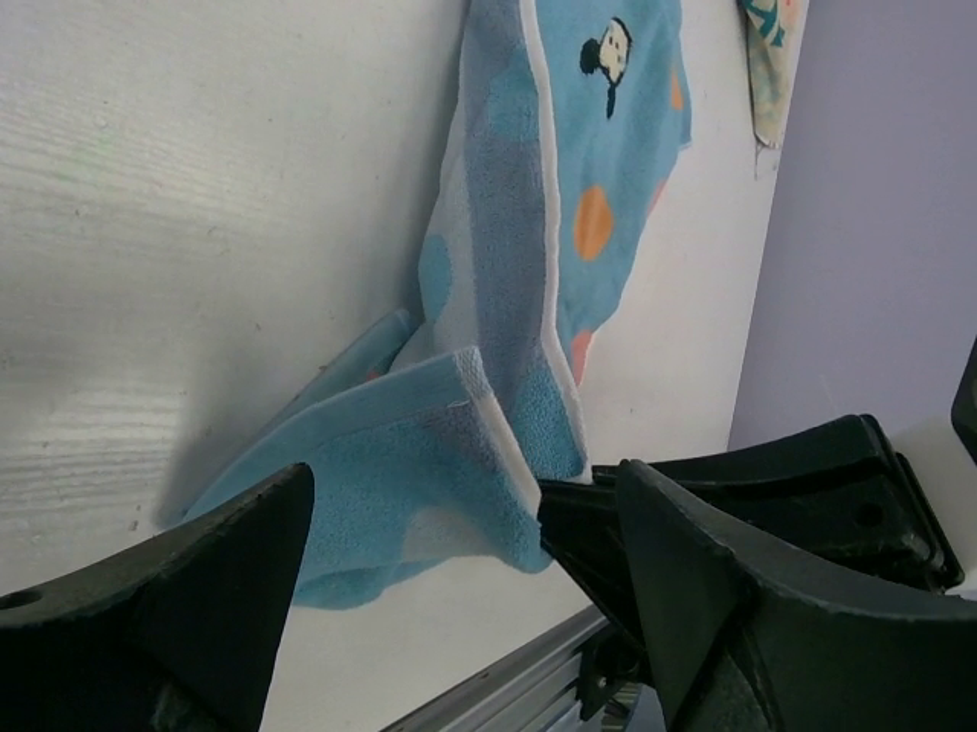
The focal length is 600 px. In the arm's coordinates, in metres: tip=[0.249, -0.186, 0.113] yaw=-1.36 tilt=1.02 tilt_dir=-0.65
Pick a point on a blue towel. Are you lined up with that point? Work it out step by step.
Blue towel: at (429, 433)
Where the gripper would land if it went straight down: (306, 414)
Error right in the image ≈ 0.014 m
Error up in the image ≈ -0.001 m
Image right, in the arm's axes = (cos(yaw), sin(yaw)) = (cos(-1.36), sin(-1.36)) = (0.209, -0.978)
Image up, in the arm's axes = (-sin(yaw), cos(yaw)) = (0.978, 0.209)
Move = error right * image right + error up * image up = 0.014 * (0.209, -0.978) + (-0.001) * (0.978, 0.209) = (0.002, -0.014) m
Target = tip + move = (0.249, -0.186) + (0.002, -0.014) = (0.251, -0.200) m
Distance to move = sqrt(0.002^2 + (-0.014)^2) = 0.014 m
Lined up (within 0.02 m)? 0.014 < 0.02, so yes
